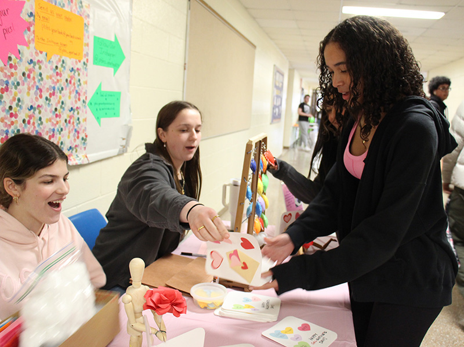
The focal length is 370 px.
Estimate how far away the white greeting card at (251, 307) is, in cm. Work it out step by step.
Opposite edges: (216, 309), (277, 318)
Physical size ~ 19.8 cm
Size in the image = sqrt((277 - 216)**2 + (318 - 309)**2) = 62 px
Depth = focal length * physical size / size in the image = 370 * 19.8 / 62 = 118.2 cm
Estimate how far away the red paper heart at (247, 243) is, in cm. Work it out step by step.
Opposite edges: (241, 237), (253, 248)
Physical size ~ 4.8 cm
Size in the image = sqrt((253 - 241)**2 + (248 - 237)**2) = 16 px
Depth = focal length * physical size / size in the image = 370 * 4.8 / 16 = 111.0 cm
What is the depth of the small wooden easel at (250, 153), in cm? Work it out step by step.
Opposite edges: (262, 133), (247, 232)
Physical size ~ 36.4 cm
Size in the image = sqrt((262 - 247)**2 + (232 - 133)**2) = 100 px
Depth = focal length * physical size / size in the image = 370 * 36.4 / 100 = 134.7 cm
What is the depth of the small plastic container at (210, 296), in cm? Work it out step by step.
Opposite edges: (190, 293), (227, 293)
Physical size ~ 12.1 cm
Size in the image = 227 - 190 = 37 px
Depth = focal length * physical size / size in the image = 370 * 12.1 / 37 = 121.0 cm
